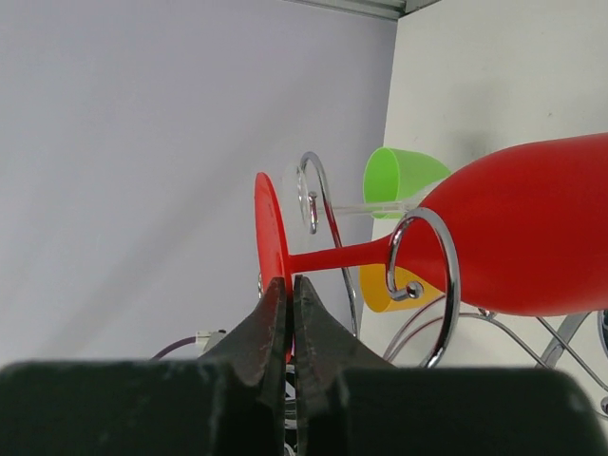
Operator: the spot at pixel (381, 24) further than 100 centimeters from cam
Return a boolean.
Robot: false
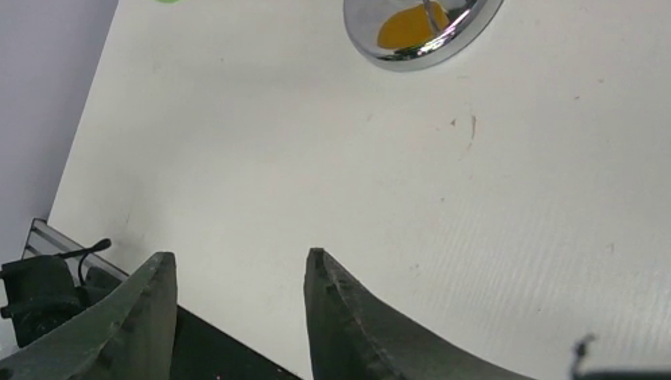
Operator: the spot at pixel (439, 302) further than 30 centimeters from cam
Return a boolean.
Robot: true
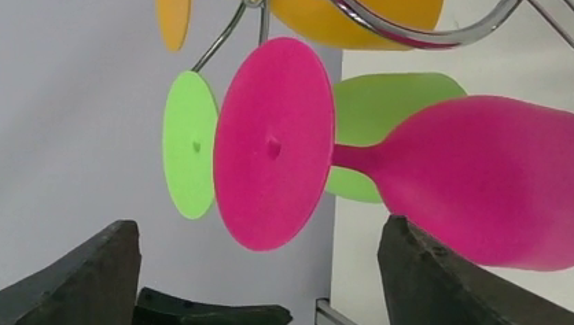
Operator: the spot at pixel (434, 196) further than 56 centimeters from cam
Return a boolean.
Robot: false
